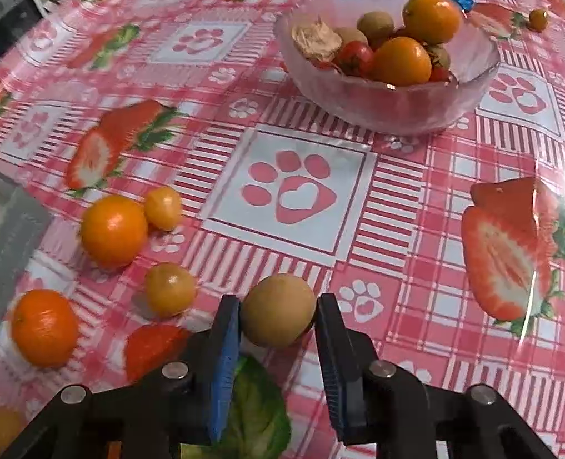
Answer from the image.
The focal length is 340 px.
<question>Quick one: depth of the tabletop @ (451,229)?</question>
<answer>0.147 metres</answer>
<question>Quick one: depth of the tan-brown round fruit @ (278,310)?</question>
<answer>0.111 metres</answer>
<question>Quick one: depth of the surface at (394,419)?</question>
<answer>0.063 metres</answer>
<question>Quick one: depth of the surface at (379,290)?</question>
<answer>0.139 metres</answer>
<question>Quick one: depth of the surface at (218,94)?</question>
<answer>0.212 metres</answer>
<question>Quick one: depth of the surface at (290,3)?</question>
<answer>0.266 metres</answer>
